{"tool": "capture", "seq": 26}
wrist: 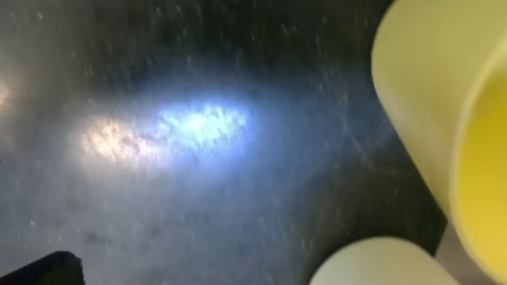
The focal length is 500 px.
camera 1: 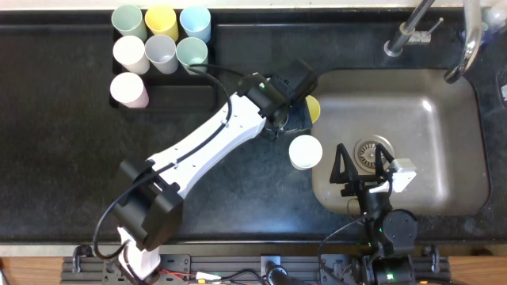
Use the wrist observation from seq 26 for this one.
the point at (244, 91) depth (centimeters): 16
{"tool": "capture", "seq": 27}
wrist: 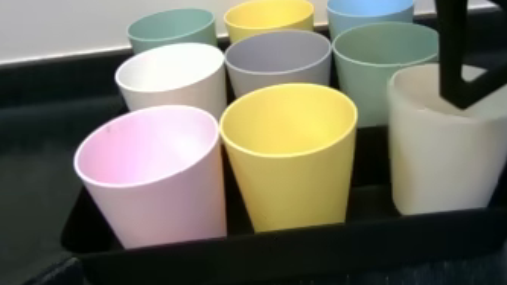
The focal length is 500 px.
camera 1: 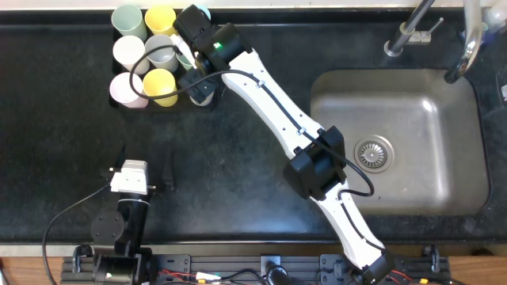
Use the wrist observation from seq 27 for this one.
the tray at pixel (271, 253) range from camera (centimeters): 26
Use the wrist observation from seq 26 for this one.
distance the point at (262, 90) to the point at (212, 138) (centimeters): 2
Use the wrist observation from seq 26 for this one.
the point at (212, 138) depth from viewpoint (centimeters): 17
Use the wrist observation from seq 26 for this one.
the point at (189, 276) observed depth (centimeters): 19
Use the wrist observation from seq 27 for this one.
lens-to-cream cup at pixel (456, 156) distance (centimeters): 24
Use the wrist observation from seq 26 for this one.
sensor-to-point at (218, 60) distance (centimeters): 16
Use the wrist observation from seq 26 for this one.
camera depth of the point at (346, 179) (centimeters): 18
